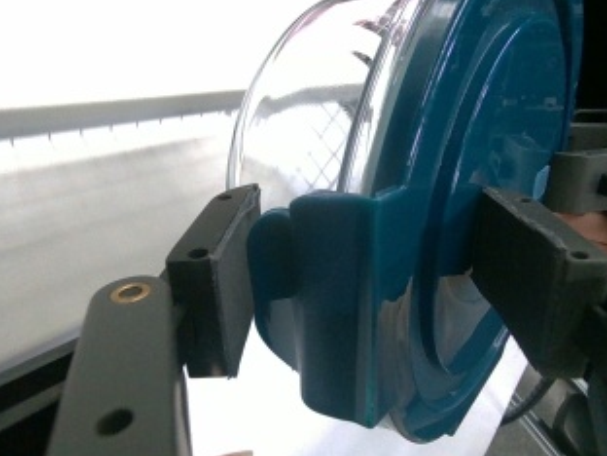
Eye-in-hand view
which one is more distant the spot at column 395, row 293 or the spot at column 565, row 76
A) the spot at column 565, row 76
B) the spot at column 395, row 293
A
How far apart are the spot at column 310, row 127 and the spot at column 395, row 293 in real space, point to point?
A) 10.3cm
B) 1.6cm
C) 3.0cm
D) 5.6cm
D
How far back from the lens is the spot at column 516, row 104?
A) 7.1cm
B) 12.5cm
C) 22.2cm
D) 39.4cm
B
